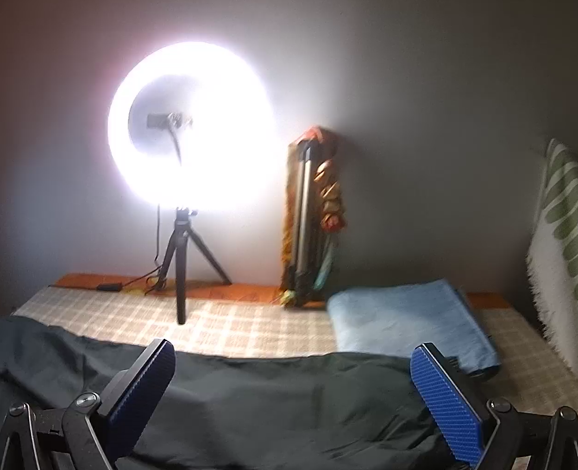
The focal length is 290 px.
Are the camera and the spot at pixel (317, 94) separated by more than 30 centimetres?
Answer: Yes.
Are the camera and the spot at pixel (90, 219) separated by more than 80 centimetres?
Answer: No.
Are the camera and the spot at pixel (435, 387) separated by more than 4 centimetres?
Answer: Yes.
